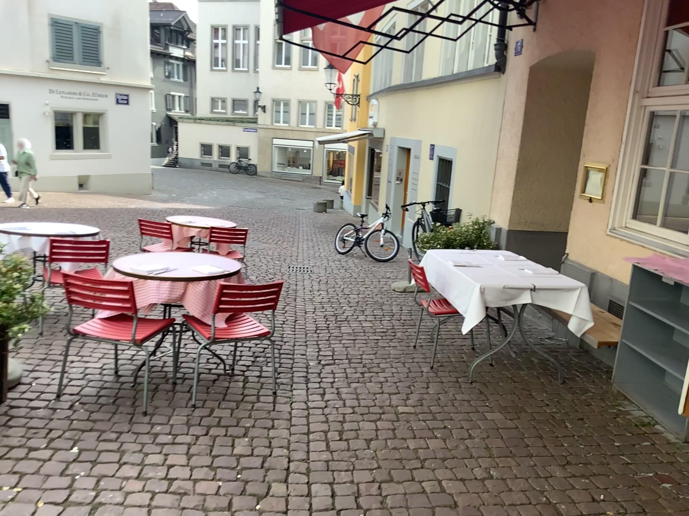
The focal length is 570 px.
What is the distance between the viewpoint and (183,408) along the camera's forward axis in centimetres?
340

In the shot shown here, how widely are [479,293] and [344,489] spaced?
1.72 metres

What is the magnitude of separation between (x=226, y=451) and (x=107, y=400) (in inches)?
38.1

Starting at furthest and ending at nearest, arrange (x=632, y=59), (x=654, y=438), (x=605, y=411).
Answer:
1. (x=632, y=59)
2. (x=605, y=411)
3. (x=654, y=438)

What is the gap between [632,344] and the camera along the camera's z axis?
3.59 metres

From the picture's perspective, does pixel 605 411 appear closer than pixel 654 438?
No

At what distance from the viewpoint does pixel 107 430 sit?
305 centimetres

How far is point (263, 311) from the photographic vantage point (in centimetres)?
337

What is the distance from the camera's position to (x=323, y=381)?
3.94 m

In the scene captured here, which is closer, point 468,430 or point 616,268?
point 468,430

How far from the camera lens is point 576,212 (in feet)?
15.6

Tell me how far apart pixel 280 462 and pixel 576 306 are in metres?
2.21

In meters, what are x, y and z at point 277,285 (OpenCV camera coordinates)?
(-0.38, 0.16, 3.48)

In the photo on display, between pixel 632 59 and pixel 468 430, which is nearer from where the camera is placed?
pixel 468 430

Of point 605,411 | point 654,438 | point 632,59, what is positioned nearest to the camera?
point 654,438

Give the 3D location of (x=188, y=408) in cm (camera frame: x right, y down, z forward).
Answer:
(-90, 90, 340)

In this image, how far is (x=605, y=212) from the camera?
4.47 meters

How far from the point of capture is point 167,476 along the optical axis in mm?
2619

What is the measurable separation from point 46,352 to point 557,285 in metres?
3.58

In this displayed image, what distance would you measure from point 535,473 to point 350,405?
1174 millimetres

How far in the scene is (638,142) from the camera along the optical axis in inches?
172

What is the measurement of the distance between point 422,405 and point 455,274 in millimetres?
1015

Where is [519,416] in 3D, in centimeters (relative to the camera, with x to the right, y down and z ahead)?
(111, 97, 350)
